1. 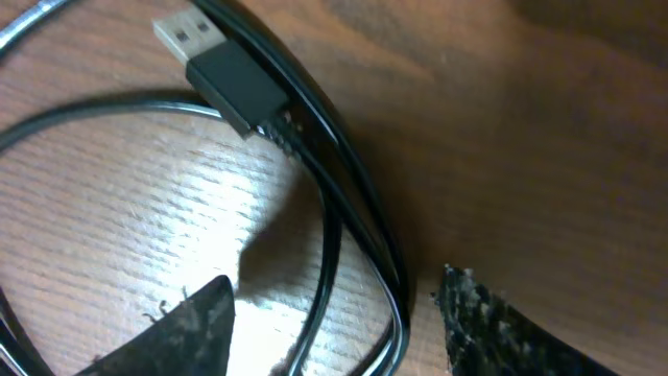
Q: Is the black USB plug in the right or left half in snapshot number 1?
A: left
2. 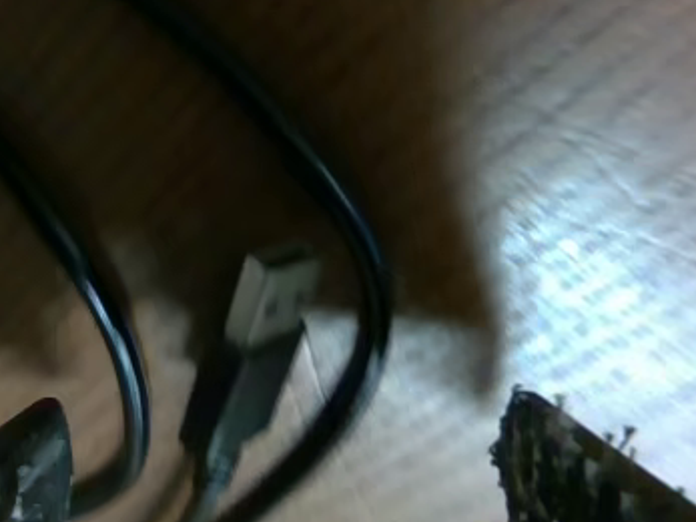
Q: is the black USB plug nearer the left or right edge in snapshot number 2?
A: left
